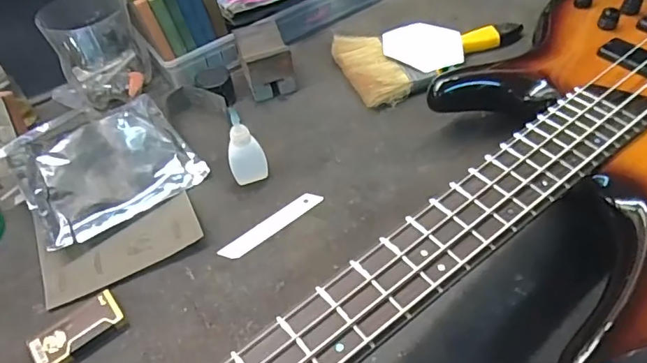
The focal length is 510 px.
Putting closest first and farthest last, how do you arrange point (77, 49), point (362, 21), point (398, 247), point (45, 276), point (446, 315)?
point (398, 247) → point (446, 315) → point (45, 276) → point (77, 49) → point (362, 21)

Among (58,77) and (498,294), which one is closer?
(498,294)

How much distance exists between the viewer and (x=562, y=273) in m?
0.40

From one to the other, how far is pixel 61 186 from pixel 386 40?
388 mm

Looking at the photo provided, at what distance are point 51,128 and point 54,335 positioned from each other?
267 mm

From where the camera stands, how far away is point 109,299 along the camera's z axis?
1.352 ft

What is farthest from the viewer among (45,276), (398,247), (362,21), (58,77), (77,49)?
(362,21)

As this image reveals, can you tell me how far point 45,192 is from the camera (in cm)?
48.4

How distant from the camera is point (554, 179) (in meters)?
0.37

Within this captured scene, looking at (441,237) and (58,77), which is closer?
(441,237)

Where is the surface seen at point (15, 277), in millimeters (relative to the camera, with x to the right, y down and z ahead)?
(-272, 85, 448)

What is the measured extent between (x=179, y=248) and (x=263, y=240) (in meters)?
0.07

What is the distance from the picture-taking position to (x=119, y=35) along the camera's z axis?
0.54 metres

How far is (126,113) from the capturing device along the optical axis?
22.10 inches

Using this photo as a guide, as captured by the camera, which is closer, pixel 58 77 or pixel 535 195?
pixel 535 195

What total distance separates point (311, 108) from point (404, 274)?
289 mm

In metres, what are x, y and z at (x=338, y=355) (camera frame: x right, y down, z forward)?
(0.008, 0.097, 0.283)

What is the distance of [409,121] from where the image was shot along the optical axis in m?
0.54

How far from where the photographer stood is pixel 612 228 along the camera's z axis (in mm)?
375

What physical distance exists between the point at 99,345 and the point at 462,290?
29.0 cm

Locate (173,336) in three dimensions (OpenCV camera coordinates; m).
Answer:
(-0.118, 0.122, 0.399)

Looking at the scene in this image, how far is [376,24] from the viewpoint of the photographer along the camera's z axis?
0.67 meters

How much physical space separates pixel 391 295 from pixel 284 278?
0.456 feet
